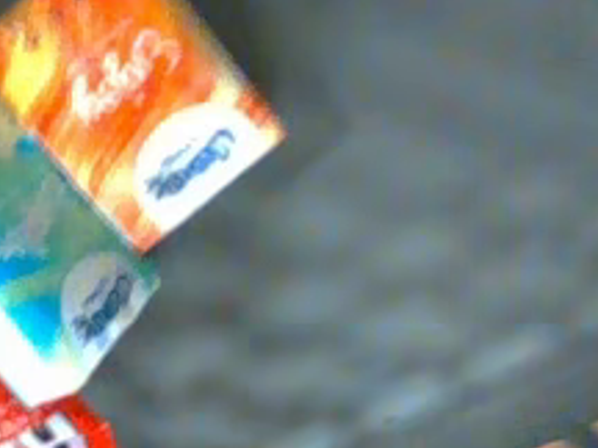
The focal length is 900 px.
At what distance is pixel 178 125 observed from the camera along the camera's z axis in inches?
9.39

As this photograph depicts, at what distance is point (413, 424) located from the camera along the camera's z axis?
0.302 meters

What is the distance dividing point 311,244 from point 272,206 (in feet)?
0.057

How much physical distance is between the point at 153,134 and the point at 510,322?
133mm

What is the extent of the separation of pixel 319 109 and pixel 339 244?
42mm

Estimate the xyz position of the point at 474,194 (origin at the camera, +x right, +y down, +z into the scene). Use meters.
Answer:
(0.050, -0.008, 0.293)

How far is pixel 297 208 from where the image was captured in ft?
0.929

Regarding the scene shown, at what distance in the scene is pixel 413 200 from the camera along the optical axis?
28.9 centimetres

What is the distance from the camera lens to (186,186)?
243 millimetres

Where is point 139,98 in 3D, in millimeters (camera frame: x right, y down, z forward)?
(-42, -33, 234)

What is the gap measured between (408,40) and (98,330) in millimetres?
127

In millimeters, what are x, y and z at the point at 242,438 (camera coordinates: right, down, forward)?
(-19, 70, 294)

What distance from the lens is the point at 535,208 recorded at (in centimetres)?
29.7

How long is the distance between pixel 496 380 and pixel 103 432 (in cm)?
12.6

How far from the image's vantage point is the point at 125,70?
0.233 m

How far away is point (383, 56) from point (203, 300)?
3.51 inches

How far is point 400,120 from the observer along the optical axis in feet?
0.931

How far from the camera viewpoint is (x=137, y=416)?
286 millimetres
